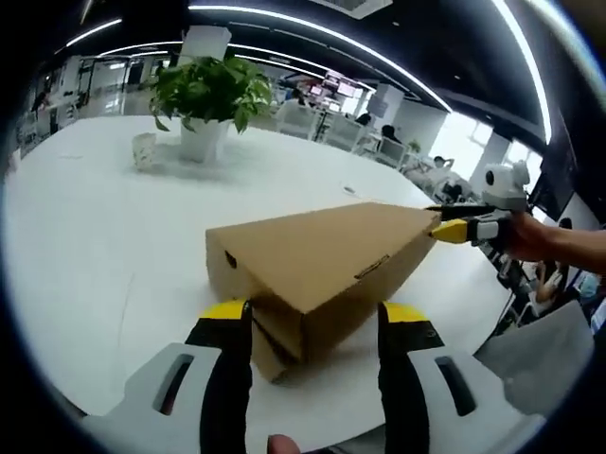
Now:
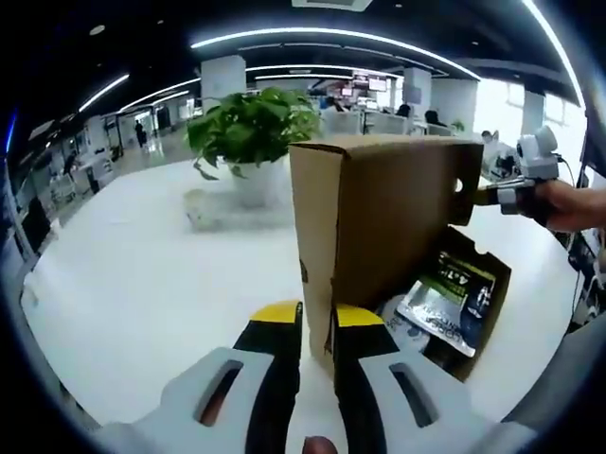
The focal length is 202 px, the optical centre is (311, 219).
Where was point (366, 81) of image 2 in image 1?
[337, 84]
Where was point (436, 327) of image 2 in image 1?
hidden
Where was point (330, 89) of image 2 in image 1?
[302, 84]
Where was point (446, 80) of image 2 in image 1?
[416, 104]
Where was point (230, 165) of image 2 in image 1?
[182, 117]
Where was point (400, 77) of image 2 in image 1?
[372, 89]
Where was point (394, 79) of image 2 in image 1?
[366, 91]
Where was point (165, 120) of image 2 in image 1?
[136, 76]
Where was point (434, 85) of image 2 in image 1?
[403, 105]
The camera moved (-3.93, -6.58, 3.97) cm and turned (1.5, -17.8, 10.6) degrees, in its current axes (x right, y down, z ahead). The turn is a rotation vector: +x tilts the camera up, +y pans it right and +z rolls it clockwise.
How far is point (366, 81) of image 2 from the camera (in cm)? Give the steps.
Match in image 1: (337, 84)
Lens distortion: too large to triangulate
Depth by eye ~ 275.0 cm
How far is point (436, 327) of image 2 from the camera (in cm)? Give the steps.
Match in image 1: hidden, so can't triangulate
Depth by eye ~ 17.0 cm
